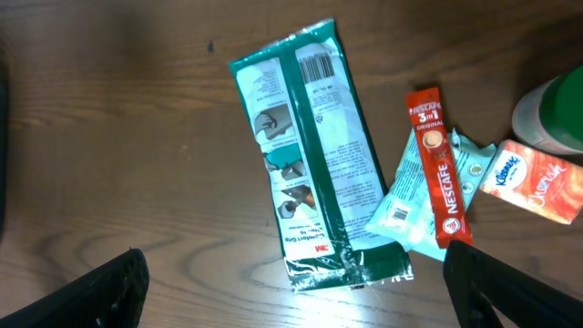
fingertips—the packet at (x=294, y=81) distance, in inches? 11.0 inches
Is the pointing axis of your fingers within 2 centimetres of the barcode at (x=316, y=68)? nope
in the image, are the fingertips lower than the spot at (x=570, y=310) nope
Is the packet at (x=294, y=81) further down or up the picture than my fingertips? up
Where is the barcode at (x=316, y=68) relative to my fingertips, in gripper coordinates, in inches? right 1.2 inches, up 1.1 inches, forward 11.1 inches
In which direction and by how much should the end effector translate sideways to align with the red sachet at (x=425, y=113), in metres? right 0.133 metres
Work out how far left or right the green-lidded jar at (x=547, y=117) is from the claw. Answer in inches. right 7.8 inches
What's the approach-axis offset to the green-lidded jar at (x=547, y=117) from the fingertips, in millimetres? 150 millimetres
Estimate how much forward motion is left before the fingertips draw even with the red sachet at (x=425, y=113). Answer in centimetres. 21.2 centimetres
